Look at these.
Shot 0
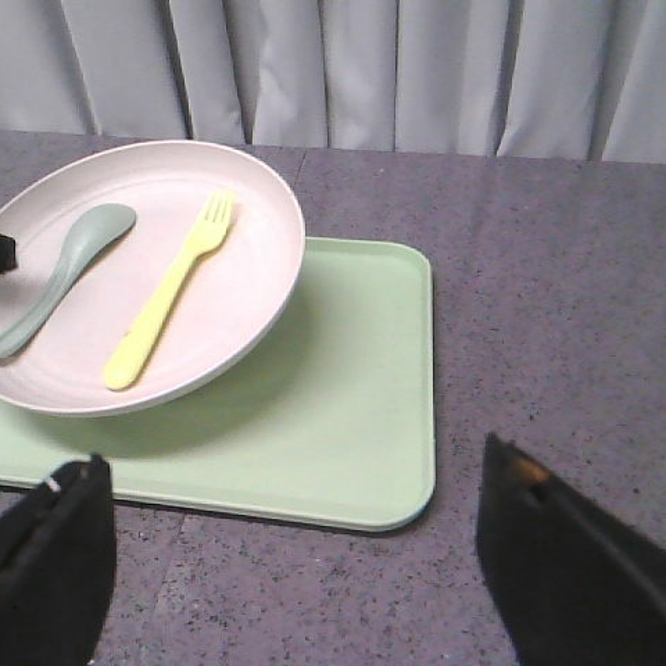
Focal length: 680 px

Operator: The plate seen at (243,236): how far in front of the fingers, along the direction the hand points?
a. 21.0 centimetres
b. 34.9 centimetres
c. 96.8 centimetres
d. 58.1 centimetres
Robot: b.
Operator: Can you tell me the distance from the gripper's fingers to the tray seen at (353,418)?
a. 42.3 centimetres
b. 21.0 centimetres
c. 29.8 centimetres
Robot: c.
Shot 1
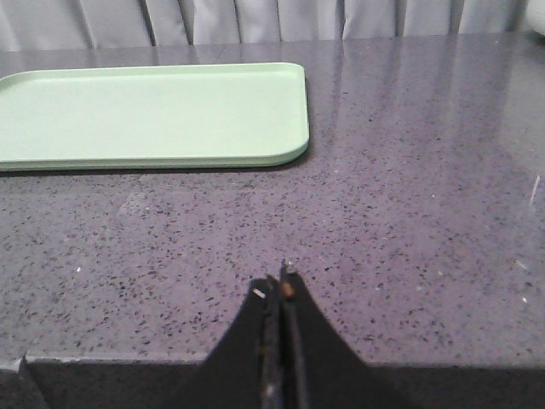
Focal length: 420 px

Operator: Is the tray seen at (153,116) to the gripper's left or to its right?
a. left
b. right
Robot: a.
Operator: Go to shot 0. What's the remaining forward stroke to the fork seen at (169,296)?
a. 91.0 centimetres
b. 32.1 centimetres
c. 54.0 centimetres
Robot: b.
